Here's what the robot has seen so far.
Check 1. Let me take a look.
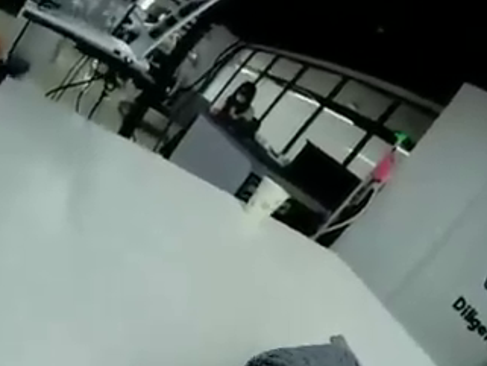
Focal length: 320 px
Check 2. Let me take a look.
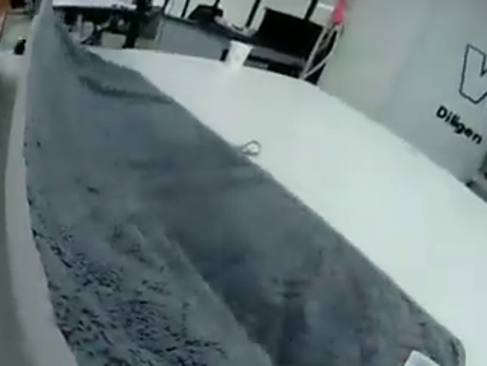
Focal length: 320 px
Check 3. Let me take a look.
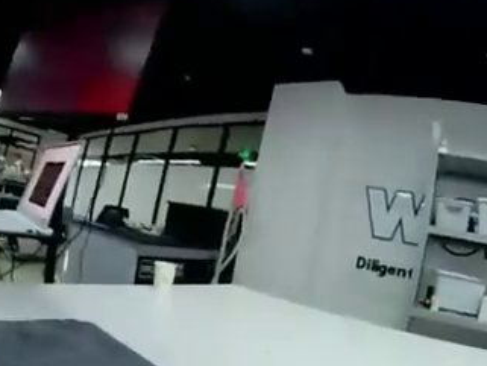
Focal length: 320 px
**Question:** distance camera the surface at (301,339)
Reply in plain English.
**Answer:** I'd estimate 0.69 metres.

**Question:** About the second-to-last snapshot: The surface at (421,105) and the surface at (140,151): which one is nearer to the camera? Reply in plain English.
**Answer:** It's the surface at (140,151).

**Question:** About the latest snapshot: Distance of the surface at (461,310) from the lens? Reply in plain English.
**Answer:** Depth: 1.78 metres.

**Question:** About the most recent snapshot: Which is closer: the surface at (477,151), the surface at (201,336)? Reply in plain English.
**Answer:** The surface at (201,336) is the nearer one.

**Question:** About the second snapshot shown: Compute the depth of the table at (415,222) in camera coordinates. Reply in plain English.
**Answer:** 0.43 metres.

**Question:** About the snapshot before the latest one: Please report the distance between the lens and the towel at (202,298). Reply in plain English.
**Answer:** 0.19 metres from the camera.

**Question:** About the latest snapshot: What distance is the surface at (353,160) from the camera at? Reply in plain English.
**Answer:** Its depth is about 2.90 metres.

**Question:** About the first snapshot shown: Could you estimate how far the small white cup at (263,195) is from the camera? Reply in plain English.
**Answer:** Looks like 0.70 metres.

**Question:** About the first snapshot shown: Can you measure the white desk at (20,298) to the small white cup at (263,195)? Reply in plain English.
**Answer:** Straight line: 0.58 metres.

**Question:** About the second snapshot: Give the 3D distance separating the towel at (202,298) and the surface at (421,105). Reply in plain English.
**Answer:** They're about 2.86 metres apart.

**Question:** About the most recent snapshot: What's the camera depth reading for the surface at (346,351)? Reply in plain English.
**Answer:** Depth: 0.64 metres.

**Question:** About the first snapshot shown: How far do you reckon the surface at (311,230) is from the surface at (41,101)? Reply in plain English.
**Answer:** It comes to 2.54 metres.

